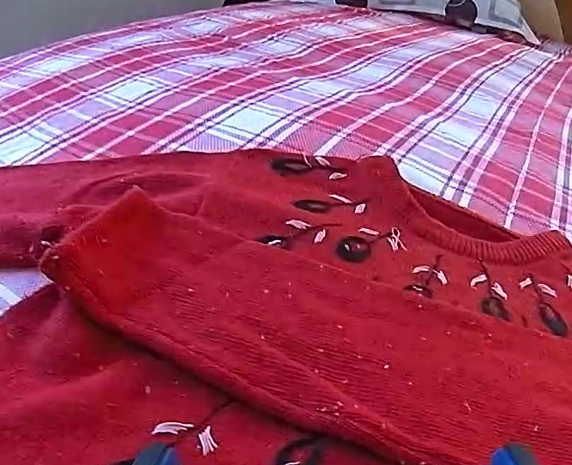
Next, the distance between the spot at pixel [118, 63] and the spot at pixel [553, 201]. I need it in mm. No need to be exact. Number only.
Answer:
545
What's the depth of the spot at pixel [553, 201] in this frame? I need it in mm. No need to be exact. Number only.
Answer:
442
How far off is the spot at pixel [257, 279] from whoever took this picture? I need it in mm. No need to be exact. Number only.
Answer:
278
nearer the camera? the spot at pixel [203, 156] or the spot at pixel [414, 407]
Answer:
spot at pixel [414, 407]
